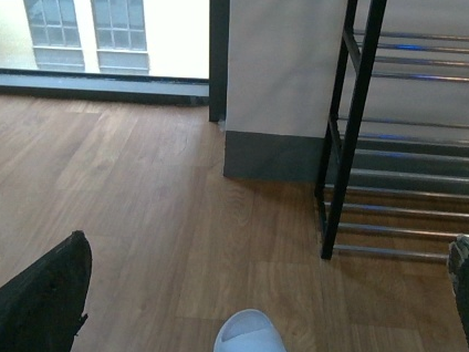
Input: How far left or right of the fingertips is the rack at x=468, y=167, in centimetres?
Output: Right by 3.8 cm
